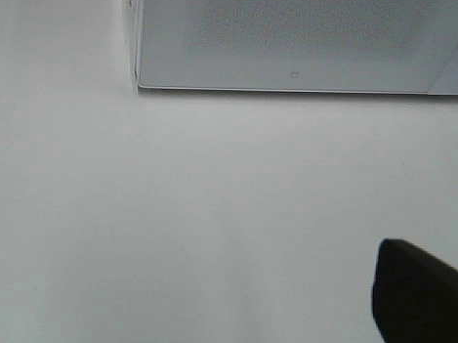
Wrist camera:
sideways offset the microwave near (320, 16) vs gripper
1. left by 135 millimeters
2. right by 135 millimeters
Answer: 2.
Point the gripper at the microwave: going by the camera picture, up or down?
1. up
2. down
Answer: 1.
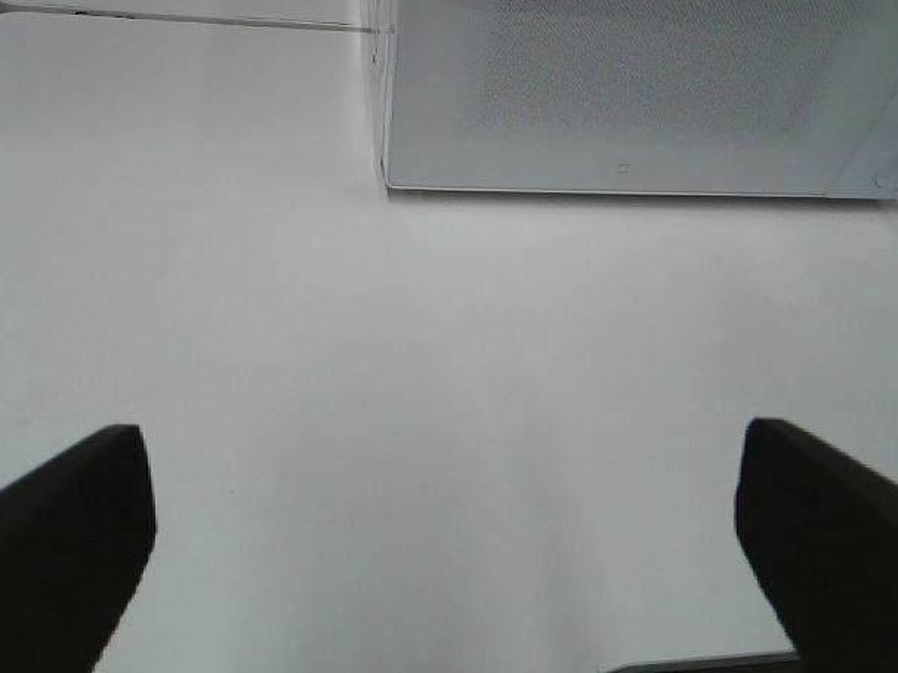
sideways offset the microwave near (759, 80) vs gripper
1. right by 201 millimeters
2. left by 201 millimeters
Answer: 1.
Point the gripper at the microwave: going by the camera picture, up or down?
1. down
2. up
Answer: 2.
